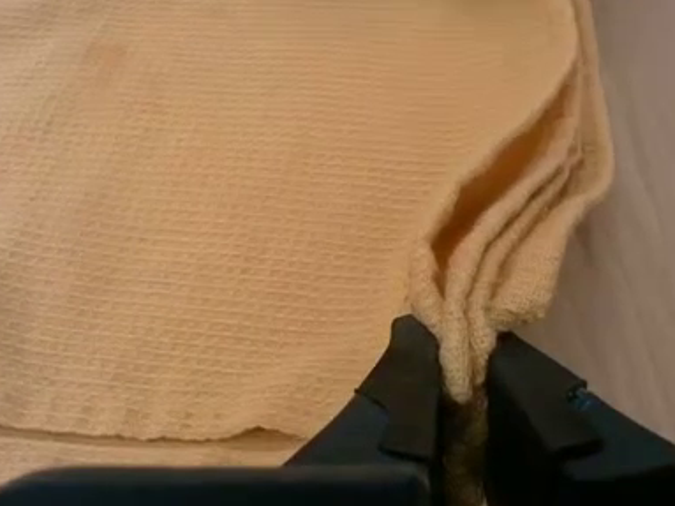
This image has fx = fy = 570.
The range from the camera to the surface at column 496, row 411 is eight centimetres.
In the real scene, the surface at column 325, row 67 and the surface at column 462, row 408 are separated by fourteen centimetres, point to point.
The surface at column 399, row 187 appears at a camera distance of seventeen centimetres.
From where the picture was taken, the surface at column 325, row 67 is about twenty centimetres away.
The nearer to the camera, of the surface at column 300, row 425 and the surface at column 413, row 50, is the surface at column 300, row 425.
